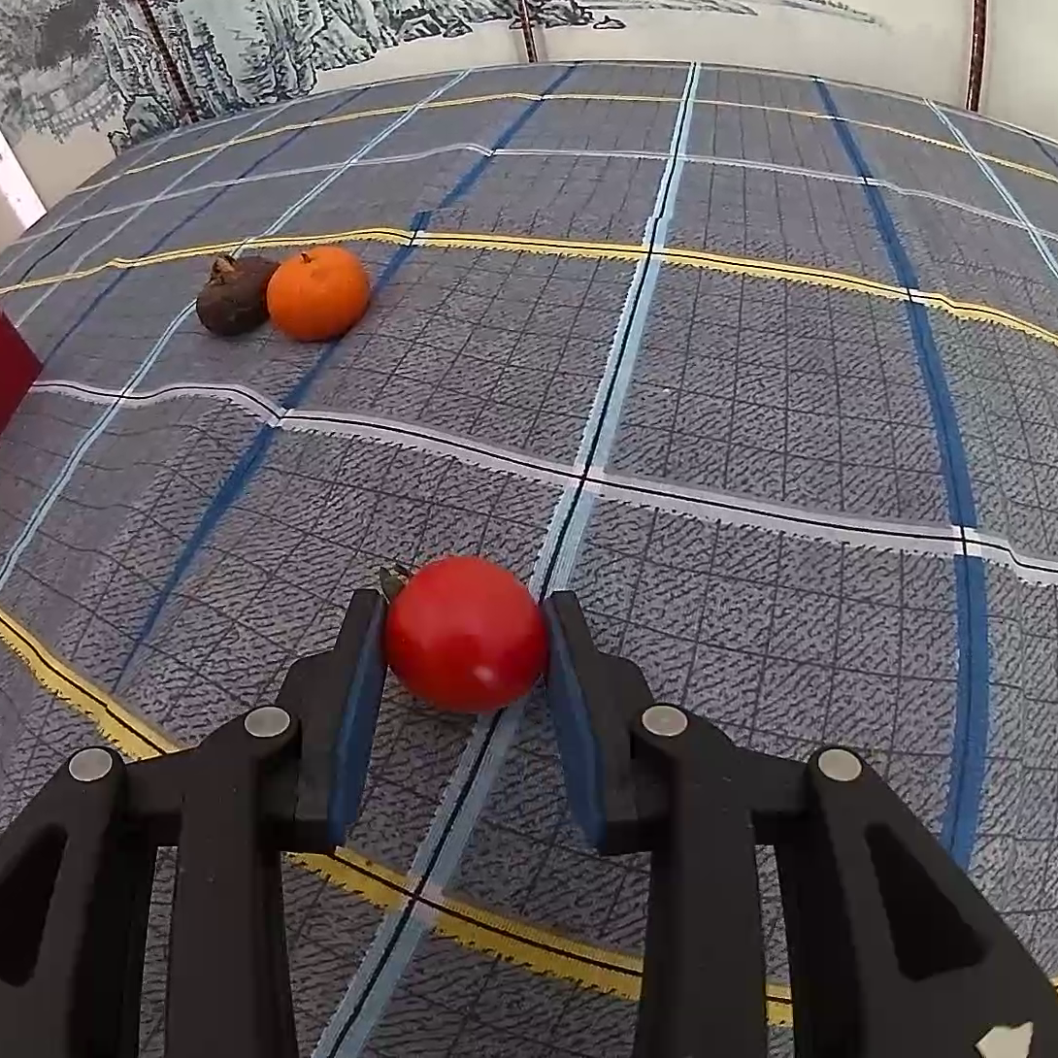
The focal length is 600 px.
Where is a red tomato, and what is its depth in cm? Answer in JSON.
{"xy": [465, 634], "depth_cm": 10.6}
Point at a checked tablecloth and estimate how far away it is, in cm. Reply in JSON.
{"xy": [759, 380], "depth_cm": 16.1}
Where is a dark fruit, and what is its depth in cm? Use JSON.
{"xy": [235, 297], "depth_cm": 22.3}
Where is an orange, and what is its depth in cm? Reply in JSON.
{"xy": [317, 294], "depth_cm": 20.3}
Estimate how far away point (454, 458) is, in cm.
16.7
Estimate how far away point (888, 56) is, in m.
0.38
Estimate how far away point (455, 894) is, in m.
0.09
